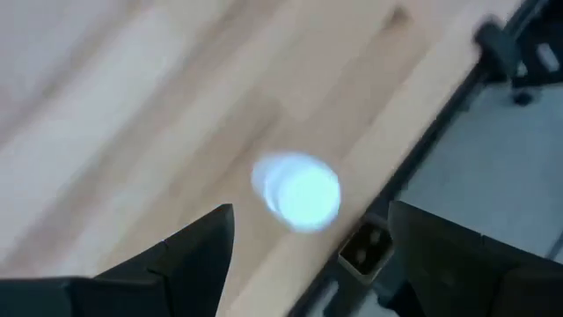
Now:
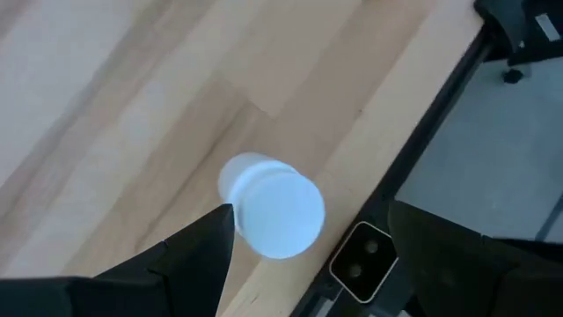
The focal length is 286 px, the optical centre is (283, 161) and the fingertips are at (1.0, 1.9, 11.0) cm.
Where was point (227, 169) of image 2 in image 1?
[260, 162]
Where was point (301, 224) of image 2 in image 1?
[323, 202]
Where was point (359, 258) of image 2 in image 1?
[365, 244]
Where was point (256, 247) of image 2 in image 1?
[290, 219]
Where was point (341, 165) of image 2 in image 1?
[354, 164]
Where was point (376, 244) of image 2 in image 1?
[379, 234]
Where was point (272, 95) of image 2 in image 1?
[299, 103]
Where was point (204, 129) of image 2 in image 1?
[243, 128]
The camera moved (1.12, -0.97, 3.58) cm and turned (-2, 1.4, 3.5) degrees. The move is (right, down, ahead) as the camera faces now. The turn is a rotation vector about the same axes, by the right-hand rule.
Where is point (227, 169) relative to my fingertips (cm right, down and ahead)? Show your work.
In image 1: (260, 162)
Lens distortion: small
Without the rotation = (260, 162) rotated by (2, -1.4, -3.5) degrees = (253, 154)
Parallax in x = 253 - 227 = 26 px
Pixels from centre = 253 - 283 = -30 px
Depth = (focal length × move right - pixels from centre × move ahead) / parallax = (286 × 1.12 - (-30) × 3.58) / 26 = (320.32 - (-107.4)) / 26 = 427.72 / 26 = 16.5 cm
Right of the camera = (x - centre x) × depth / focal length = (227 - 283) × 16.5 / 286 = -3.2 cm
Down from the camera = (y - centre y) × depth / focal length = (169 - 161) × 16.5 / 286 = 0.5 cm
Offset = (right, down, depth) - fingertips = (-3.2, 0.5, 16.5) - (1.0, 1.9, 11.0) = (-4.2, -1.4, 5.5) cm
Between the fingers? no
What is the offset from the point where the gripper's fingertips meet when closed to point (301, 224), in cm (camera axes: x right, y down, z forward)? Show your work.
In image 1: (323, 202)
Lens distortion: small
Without the rotation = (323, 202) rotated by (2, -1.4, -3.5) degrees = (318, 189)
Parallax in y = 189 - 224 = -35 px
Pixels from centre = 189 - 161 = 28 px
Depth = (focal length × move down - pixels from centre × move ahead) / parallax = (286 × (-0.97) - 28 × 3.58) / (-35) = (-277.42 - 100.24) / (-35) = -377.66 / (-35) = 10.8 cm
Right of the camera = (x - centre x) × depth / focal length = (301 - 283) × 10.8 / 286 = 0.7 cm
Down from the camera = (y - centre y) × depth / focal length = (224 - 161) × 10.8 / 286 = 2.4 cm
Offset = (right, down, depth) - fingertips = (0.7, 2.4, 10.8) - (1.0, 1.9, 11.0) = (-0.3, 0.5, -0.2) cm
Between the fingers? yes
